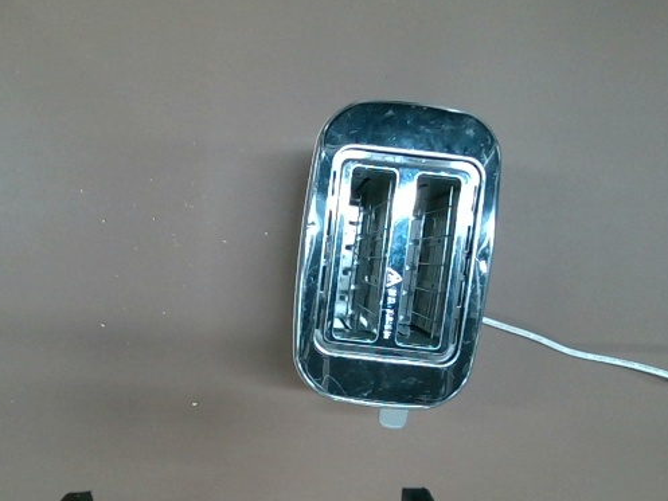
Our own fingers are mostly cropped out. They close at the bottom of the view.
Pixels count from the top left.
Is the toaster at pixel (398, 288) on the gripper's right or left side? right
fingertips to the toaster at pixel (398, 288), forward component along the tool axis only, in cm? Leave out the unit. 26.6
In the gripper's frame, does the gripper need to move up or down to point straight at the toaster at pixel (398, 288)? up
